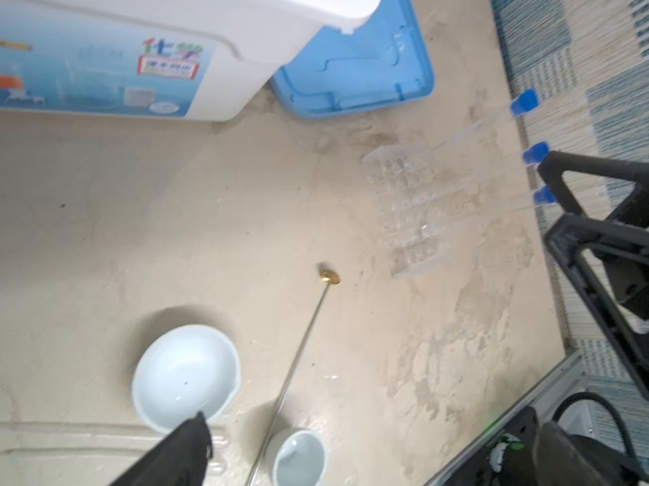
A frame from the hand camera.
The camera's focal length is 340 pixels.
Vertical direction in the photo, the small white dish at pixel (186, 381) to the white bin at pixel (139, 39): up.
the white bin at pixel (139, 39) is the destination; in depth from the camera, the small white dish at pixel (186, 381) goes closer
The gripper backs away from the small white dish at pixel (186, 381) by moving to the right.
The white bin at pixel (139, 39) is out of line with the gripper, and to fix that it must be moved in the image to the right.
